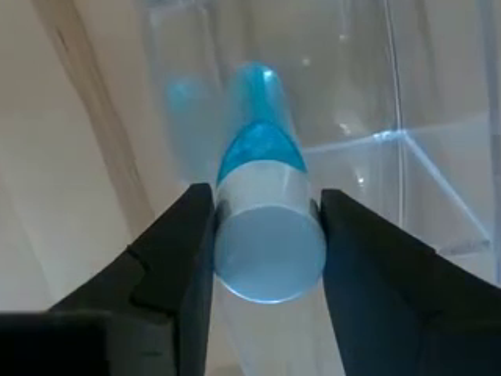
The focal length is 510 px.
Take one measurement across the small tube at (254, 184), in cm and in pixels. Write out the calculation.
Actual size ≈ 1.9 cm
Edge pixels: (216, 184), (309, 184)
Size in pixels = 309 - 216 = 93 px
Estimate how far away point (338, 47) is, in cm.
17.8
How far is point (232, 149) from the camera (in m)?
0.122
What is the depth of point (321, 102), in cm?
18.4
